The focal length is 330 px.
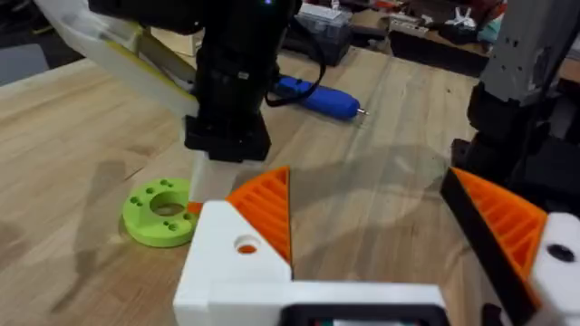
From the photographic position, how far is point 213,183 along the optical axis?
0.901 feet

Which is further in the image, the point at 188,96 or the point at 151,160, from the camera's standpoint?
the point at 151,160

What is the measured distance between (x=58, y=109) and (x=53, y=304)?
1.118ft

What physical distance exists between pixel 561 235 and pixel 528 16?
1.044 feet

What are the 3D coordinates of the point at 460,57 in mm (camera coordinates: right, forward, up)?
(877, 1669, 551)

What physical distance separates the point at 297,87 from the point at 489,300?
42.1 cm

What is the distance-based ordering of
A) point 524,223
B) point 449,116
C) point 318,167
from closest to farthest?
1. point 524,223
2. point 318,167
3. point 449,116

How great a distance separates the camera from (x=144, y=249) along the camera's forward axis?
326 mm

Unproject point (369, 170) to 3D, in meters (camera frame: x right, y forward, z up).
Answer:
(0.119, 0.481, -0.006)

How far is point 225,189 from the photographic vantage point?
281 mm

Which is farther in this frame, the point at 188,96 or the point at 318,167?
the point at 318,167

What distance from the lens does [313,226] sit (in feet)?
1.252

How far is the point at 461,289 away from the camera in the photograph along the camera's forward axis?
0.342 metres

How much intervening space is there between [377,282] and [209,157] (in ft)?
0.695

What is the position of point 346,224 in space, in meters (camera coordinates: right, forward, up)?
(0.070, 0.392, -0.068)

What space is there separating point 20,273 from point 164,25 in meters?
0.255

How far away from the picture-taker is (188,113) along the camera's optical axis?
24.1 cm

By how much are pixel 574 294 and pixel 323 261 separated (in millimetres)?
264

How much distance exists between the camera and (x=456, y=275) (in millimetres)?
354

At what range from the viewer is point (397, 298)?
12.6 centimetres

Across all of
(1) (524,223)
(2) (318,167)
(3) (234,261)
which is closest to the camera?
(1) (524,223)

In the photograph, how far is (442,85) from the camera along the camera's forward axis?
0.792m

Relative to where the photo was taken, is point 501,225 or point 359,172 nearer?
point 501,225
